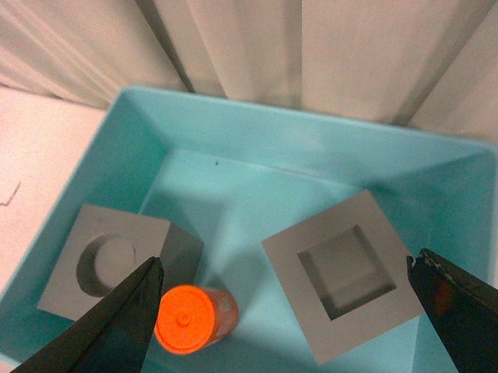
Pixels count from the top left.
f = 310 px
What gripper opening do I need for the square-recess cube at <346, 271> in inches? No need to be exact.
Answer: 3 inches.
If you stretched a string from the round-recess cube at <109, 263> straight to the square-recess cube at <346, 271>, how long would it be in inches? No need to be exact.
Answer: 8 inches.
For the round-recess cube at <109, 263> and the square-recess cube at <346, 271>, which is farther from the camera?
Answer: The round-recess cube.
